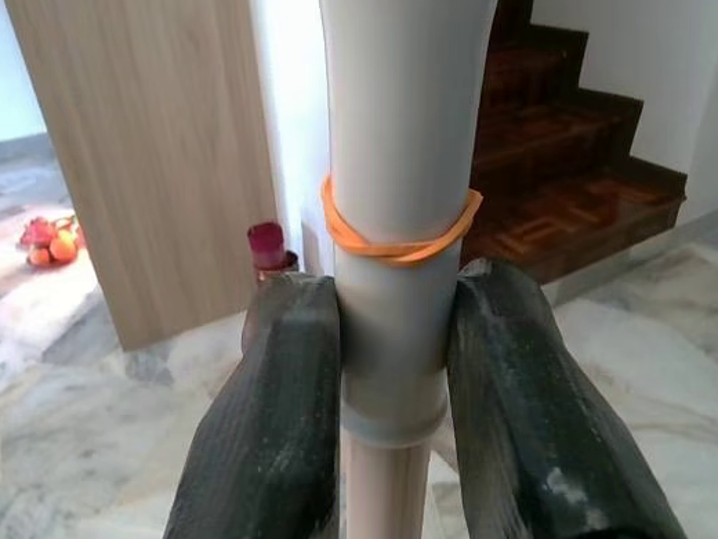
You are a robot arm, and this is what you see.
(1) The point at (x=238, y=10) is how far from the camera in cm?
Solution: 122.4 cm.
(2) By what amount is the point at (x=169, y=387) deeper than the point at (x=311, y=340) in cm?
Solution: 122.1 cm.
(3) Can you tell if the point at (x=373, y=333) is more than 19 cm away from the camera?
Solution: No.
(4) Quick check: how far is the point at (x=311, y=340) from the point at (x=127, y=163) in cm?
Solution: 128.7 cm.
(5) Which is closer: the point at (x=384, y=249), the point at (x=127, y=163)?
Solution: The point at (x=384, y=249).
